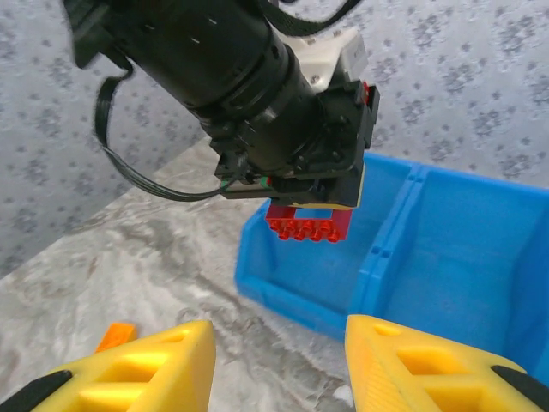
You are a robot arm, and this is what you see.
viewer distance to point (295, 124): 17 cm
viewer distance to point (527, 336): 30 cm
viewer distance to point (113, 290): 48 cm
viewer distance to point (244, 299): 44 cm
